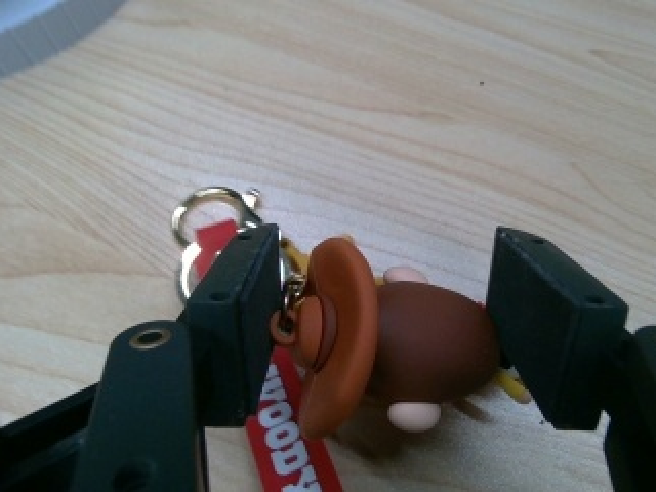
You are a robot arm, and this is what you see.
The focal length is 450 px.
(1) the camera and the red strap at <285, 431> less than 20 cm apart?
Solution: yep
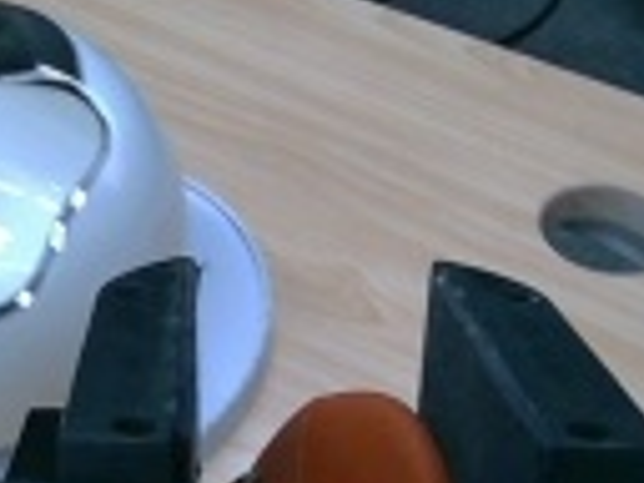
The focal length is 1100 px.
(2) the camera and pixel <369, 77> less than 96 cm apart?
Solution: yep
